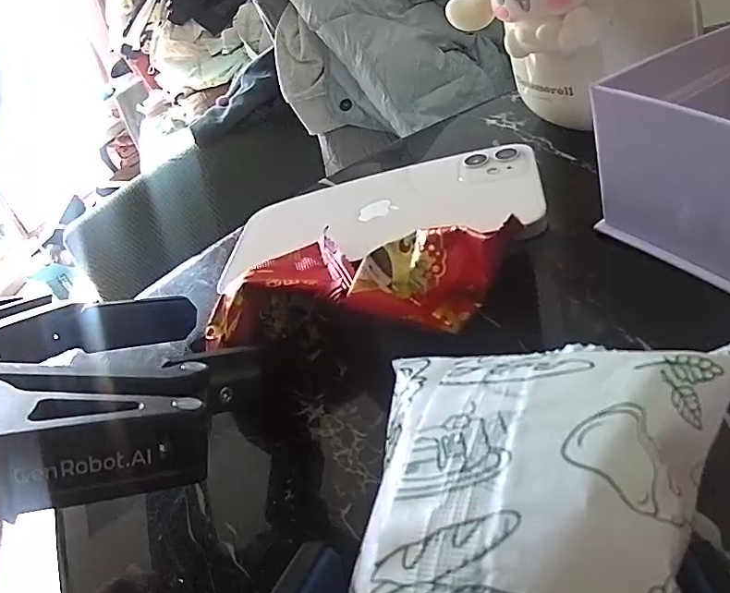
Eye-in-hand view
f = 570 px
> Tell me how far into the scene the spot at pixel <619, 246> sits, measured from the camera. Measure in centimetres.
19.1cm from the camera.
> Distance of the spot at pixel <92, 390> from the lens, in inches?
I'd say 5.0in.
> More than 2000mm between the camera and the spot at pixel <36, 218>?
Yes
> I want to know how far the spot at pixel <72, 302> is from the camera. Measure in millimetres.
Roughly 202mm from the viewpoint.
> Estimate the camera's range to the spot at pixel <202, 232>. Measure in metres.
1.022m from the camera.
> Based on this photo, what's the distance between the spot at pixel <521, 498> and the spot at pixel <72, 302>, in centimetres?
They're about 18.5cm apart.
